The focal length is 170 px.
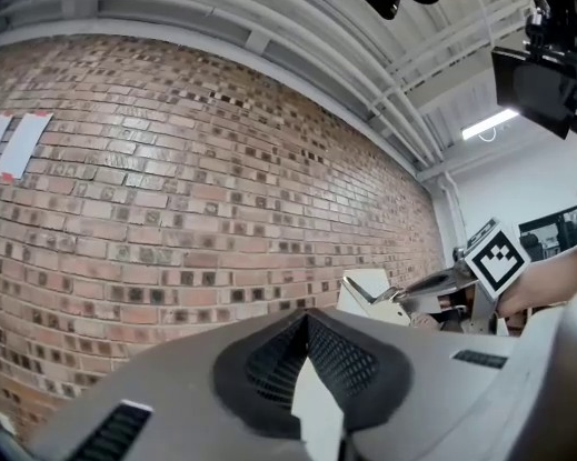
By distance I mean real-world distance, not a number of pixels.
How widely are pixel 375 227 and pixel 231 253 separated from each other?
3.123 feet

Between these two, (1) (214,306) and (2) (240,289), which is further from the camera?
(2) (240,289)

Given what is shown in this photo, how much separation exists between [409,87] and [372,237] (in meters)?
1.447

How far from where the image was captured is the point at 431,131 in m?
1.667

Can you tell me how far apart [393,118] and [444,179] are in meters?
1.299

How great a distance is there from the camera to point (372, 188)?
118.9cm

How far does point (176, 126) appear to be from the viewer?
533 mm

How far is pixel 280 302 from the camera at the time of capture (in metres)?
0.620

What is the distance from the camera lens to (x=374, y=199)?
115.9 cm

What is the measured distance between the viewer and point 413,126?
1.391m

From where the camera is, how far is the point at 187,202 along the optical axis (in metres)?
0.522

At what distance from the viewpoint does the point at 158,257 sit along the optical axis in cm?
44.3

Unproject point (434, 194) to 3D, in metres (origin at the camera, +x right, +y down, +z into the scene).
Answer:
(2.546, -0.612, 2.318)

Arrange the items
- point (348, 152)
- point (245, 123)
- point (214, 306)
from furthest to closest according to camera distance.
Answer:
point (348, 152) > point (245, 123) > point (214, 306)

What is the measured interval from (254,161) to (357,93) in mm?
1149

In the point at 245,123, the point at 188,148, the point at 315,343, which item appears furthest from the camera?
the point at 245,123

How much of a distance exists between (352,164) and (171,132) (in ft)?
3.615

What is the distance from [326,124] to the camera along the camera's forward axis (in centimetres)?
106.7

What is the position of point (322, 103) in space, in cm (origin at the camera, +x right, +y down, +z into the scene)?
(26.8, -101.5, 112.4)

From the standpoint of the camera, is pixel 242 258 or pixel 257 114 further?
pixel 257 114

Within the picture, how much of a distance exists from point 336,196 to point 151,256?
0.898 m

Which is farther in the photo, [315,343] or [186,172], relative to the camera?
[186,172]

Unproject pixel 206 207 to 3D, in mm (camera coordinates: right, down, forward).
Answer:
(-289, -81, 553)
